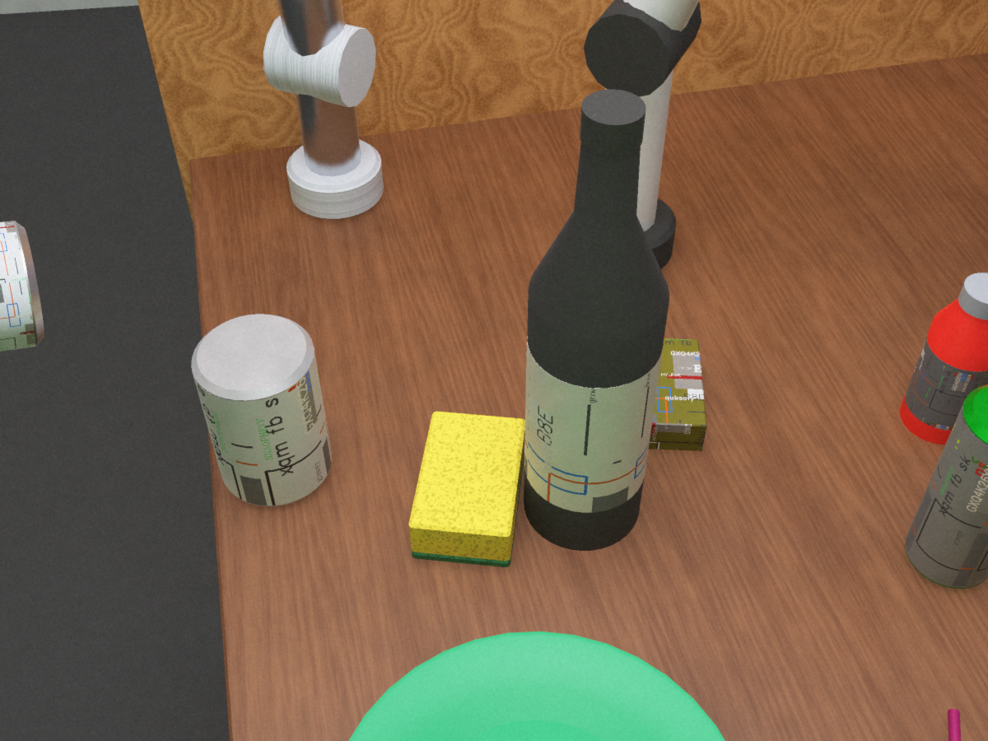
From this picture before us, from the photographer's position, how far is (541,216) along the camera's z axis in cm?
95.5

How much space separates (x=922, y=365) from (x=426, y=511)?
34.4 centimetres

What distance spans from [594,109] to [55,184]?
6.599 ft

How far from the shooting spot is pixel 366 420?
795 mm

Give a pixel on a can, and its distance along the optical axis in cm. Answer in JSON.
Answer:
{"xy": [263, 408], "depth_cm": 67.2}

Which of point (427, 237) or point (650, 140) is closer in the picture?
point (650, 140)

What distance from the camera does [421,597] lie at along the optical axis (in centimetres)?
69.4

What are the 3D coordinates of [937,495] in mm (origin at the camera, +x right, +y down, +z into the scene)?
(258, 73, 660)

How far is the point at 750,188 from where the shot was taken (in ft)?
3.22

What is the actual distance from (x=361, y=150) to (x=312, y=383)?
1.089ft

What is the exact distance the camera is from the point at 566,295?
58.1 centimetres

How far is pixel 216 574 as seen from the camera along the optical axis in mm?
1634

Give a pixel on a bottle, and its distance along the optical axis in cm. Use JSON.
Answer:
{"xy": [594, 343], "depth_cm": 58.6}

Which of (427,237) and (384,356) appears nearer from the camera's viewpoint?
(384,356)

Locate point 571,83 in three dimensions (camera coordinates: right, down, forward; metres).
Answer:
(0.072, -0.266, 1.049)

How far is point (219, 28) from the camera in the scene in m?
0.93

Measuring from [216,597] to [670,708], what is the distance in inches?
43.60

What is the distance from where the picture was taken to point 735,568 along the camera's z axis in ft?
2.32

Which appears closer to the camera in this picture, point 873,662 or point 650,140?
point 873,662
